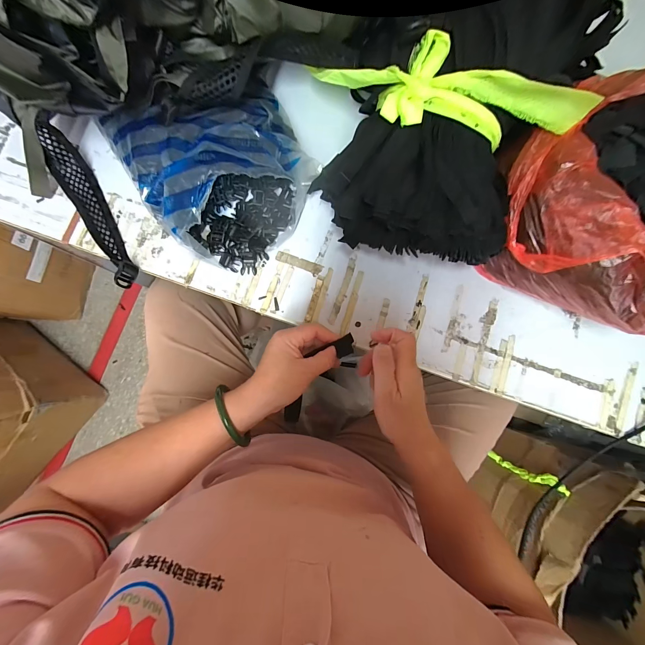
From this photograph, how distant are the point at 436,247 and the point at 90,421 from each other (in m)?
1.289

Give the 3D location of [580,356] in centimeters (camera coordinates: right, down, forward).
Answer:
(35.8, 4.7, 41.9)

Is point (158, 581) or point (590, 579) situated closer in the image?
point (158, 581)

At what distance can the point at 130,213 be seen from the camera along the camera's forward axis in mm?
432

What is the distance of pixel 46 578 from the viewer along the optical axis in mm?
170

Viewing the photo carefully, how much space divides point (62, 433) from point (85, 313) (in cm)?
44.2

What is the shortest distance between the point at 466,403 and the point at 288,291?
335 mm

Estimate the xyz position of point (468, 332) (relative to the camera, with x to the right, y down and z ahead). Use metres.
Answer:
(0.203, 0.014, 0.417)

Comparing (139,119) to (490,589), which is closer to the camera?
(490,589)

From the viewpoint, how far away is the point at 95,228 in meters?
0.420

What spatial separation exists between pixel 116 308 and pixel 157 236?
36.41 inches

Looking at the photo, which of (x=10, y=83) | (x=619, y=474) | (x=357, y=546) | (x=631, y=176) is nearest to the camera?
(x=357, y=546)

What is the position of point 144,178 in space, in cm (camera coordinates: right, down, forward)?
(-23.2, -18.7, 38.6)

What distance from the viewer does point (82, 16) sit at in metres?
0.286

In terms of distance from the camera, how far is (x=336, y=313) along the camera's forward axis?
16.52 inches

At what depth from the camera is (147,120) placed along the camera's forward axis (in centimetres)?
38.5

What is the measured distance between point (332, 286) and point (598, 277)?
29.3 cm

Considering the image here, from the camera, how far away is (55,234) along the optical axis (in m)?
0.433

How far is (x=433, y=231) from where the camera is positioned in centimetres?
33.8

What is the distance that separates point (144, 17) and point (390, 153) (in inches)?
12.30

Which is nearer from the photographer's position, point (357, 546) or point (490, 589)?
point (357, 546)

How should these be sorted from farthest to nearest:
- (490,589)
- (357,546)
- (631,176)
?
(631,176), (490,589), (357,546)

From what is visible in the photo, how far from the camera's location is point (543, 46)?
0.300m
